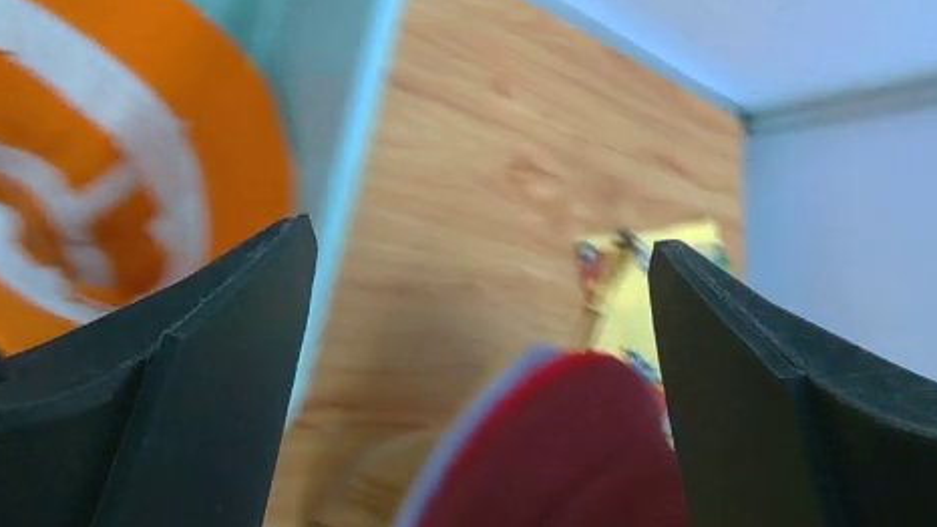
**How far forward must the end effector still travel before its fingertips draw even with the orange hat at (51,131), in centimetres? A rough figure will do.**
16 cm.

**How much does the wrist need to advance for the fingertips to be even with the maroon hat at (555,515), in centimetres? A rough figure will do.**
2 cm.

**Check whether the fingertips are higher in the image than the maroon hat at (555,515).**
Yes.

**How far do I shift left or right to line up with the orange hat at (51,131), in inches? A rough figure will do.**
Left: 8 in.

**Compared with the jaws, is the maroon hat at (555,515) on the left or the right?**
Right.

